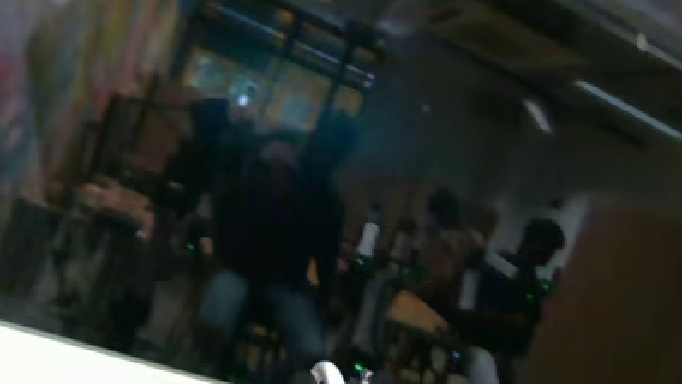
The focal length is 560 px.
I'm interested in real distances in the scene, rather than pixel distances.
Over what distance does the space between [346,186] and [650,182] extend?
0.395 metres

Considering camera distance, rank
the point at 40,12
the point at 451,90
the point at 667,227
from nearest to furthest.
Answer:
the point at 40,12 → the point at 451,90 → the point at 667,227

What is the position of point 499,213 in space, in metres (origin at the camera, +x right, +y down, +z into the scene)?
(0.186, 0.026, 0.654)

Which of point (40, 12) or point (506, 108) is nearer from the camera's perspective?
point (40, 12)

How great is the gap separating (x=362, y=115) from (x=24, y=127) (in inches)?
13.69

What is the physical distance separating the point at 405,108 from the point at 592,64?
255mm

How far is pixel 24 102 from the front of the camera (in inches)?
21.97

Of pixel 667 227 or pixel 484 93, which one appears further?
pixel 667 227

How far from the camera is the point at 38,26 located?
56.3 centimetres

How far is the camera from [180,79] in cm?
58.5

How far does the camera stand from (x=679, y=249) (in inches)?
27.76

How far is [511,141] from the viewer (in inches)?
26.12

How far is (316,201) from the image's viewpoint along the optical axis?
60.6 centimetres

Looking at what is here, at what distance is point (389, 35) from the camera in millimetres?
638

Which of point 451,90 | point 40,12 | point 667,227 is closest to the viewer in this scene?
point 40,12

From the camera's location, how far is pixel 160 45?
58.4 centimetres

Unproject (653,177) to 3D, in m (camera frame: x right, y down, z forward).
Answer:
(0.397, -0.018, 0.703)

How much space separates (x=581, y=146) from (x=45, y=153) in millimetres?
607

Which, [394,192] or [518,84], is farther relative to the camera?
[518,84]

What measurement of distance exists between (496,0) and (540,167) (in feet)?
0.677

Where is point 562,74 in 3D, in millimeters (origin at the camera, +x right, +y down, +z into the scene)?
(273, -144, 685)

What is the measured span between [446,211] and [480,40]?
0.208 m

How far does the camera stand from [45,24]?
1.852ft
